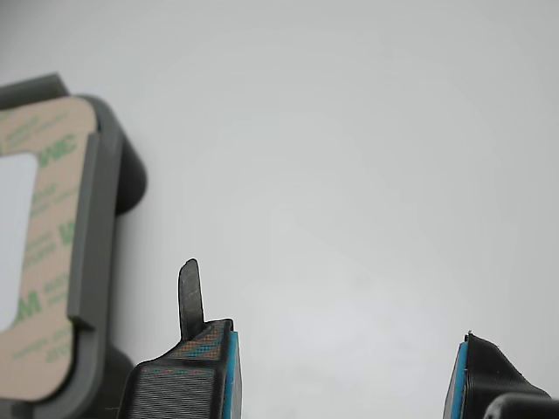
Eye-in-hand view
real distance the spot at (230, 139) to the spot at (270, 33) (cm) ... 9.4
line length the spot at (527, 302) to the spot at (134, 271) (cm) ... 22.5
the spot at (134, 271) depth (cm) ... 34.2
the spot at (230, 139) z-depth (cm) ... 37.5
which farther the spot at (267, 294) or the spot at (270, 33) ... spot at (270, 33)
